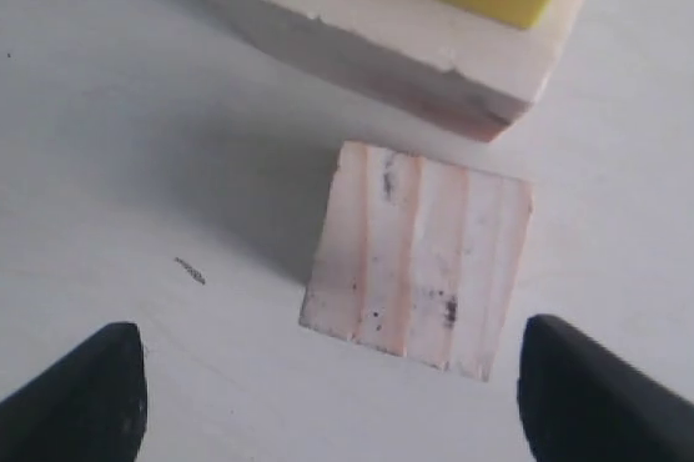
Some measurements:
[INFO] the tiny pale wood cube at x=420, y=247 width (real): 1.9 in.
